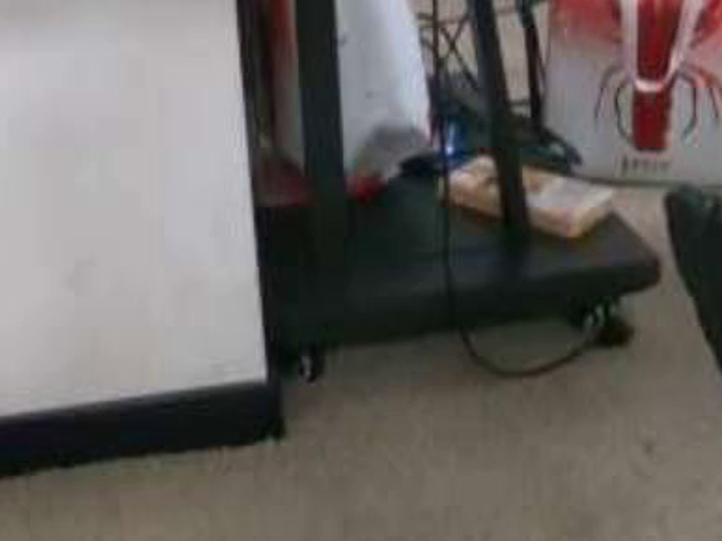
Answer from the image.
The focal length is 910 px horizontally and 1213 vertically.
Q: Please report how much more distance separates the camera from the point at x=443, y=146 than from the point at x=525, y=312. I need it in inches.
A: 7.6 in
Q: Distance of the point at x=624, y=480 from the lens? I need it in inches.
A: 34.6 in
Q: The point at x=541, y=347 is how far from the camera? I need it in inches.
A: 41.9 in
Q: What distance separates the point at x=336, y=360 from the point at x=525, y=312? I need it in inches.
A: 8.3 in
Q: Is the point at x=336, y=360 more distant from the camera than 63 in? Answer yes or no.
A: no
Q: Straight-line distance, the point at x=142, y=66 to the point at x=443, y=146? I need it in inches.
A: 20.0 in
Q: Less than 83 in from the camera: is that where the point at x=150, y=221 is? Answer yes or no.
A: yes
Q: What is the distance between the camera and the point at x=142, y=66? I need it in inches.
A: 31.9 in
